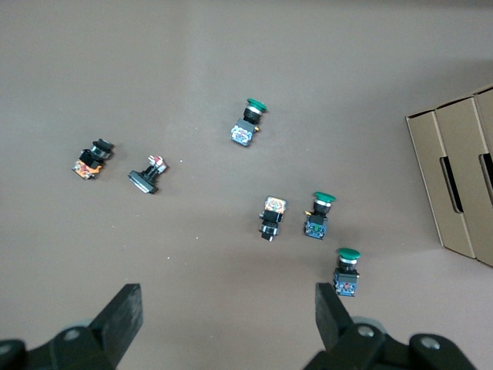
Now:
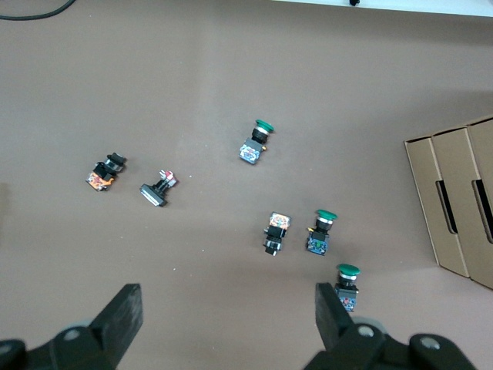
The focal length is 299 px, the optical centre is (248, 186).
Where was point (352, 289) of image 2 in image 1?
[352, 273]
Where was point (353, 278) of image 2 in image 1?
[354, 262]
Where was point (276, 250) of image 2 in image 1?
[273, 235]
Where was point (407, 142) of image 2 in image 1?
[408, 117]
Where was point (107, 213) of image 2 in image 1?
[96, 202]
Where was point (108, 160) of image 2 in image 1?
[95, 147]
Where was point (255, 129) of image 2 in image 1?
[247, 108]
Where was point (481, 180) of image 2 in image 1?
[489, 154]
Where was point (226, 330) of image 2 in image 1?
[223, 318]
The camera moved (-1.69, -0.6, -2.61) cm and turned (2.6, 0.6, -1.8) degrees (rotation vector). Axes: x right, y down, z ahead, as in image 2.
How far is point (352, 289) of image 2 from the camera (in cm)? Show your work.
In image 1: (352, 273)
Lens distortion: small
Without the rotation = (352, 273) rotated by (-2.6, -0.6, 1.8) degrees = (347, 291)
Parallax in x = 347 - 352 = -5 px, too small to triangulate
Depth ~ 53.7 cm
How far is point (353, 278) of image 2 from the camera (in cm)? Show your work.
In image 1: (354, 262)
Lens distortion: small
Without the rotation = (354, 262) rotated by (-2.6, -0.6, 1.8) degrees = (349, 280)
Parallax in x = 349 - 353 = -4 px, too small to triangulate
Depth ~ 53.3 cm
